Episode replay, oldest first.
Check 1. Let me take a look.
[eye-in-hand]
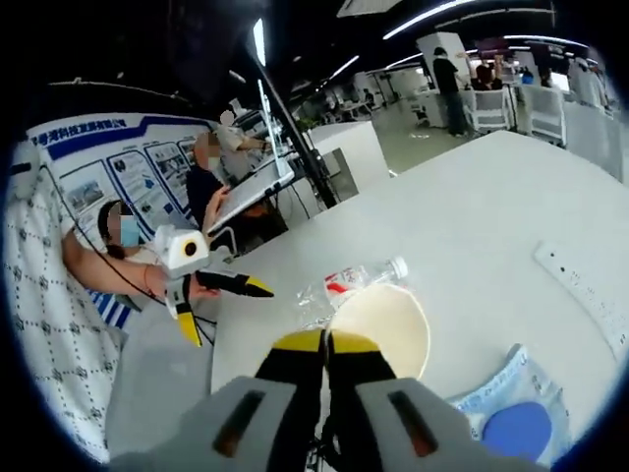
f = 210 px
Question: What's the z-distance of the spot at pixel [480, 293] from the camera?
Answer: Approximately 8.4 inches

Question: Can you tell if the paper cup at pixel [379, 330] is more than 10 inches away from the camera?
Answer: No

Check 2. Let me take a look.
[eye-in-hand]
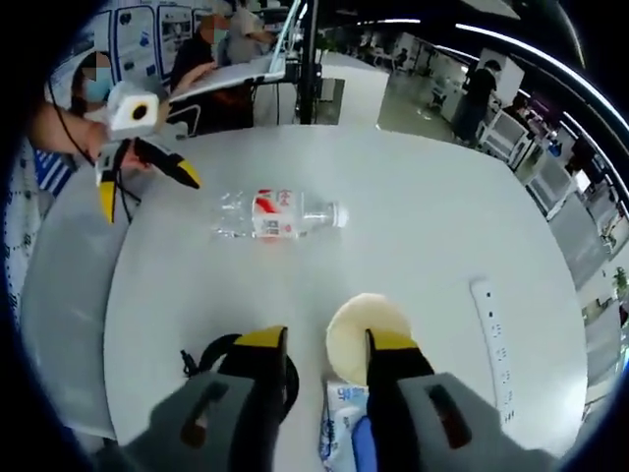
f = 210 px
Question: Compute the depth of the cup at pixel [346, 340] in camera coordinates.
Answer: Approximately 5.3 inches

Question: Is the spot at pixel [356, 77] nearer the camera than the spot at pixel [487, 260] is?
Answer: No

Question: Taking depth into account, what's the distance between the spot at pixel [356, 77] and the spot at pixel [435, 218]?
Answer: Approximately 66.1 inches

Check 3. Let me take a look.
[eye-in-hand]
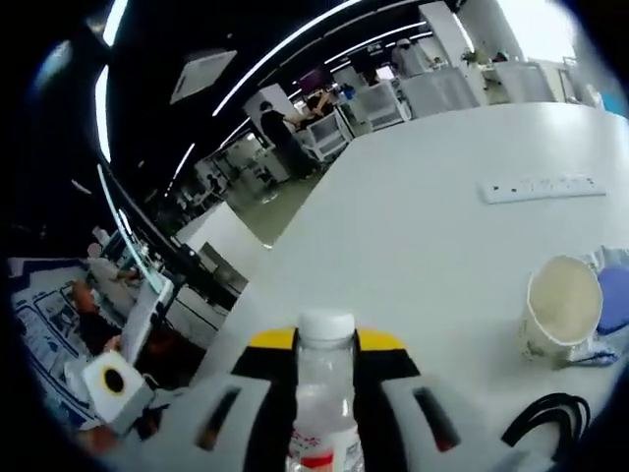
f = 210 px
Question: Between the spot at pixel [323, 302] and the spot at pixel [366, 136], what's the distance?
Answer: Approximately 29.6 inches

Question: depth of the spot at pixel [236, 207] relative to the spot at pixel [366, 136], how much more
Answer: Approximately 153.6 inches

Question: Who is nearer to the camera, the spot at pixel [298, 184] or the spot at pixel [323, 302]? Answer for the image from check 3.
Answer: The spot at pixel [323, 302]

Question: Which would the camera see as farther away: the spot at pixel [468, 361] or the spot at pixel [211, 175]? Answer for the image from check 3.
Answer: The spot at pixel [211, 175]

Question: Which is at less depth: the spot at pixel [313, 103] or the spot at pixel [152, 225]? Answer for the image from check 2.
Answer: The spot at pixel [152, 225]

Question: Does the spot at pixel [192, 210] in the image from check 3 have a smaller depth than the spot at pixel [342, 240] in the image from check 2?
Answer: No

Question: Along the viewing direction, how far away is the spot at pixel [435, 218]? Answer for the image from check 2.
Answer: Approximately 12.8 inches

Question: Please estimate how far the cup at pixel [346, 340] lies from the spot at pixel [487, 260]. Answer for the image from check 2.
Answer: Approximately 12.6 inches

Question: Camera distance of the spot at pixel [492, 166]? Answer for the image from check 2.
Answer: Approximately 20.6 inches

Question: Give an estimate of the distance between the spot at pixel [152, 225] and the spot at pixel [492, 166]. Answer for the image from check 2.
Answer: Approximately 38.1 inches

